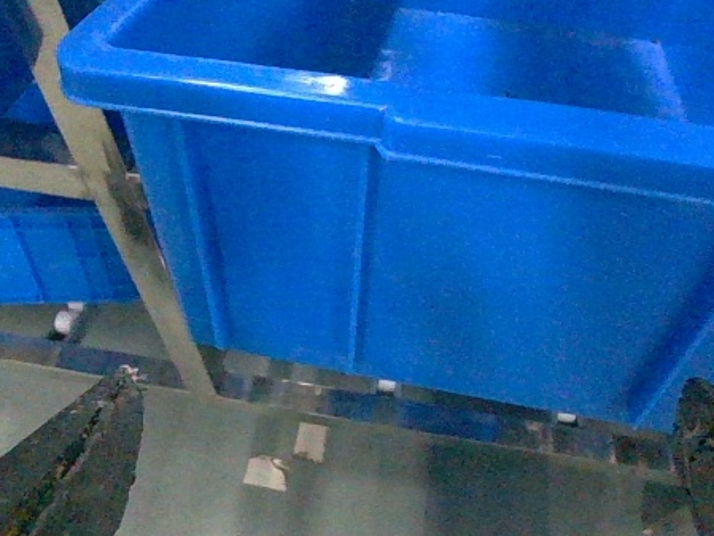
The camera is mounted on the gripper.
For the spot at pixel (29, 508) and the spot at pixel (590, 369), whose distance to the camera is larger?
The spot at pixel (590, 369).
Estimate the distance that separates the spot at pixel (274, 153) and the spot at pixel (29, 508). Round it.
17 centimetres.
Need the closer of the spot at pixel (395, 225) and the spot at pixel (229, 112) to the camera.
The spot at pixel (229, 112).
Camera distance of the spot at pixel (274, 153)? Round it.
22 centimetres.
